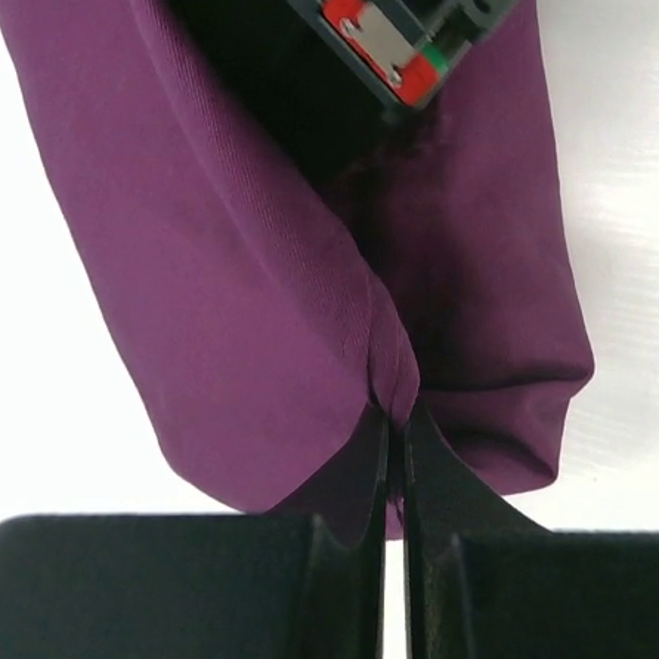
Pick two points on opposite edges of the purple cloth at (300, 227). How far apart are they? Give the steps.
Real size ~ 18.7 cm
Endpoints: (83, 263), (559, 186)
Size in pixels = sqrt((559 - 83)**2 + (263 - 186)**2) = 482 px
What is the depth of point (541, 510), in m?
0.252
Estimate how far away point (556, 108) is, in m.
0.201
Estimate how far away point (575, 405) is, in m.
0.231
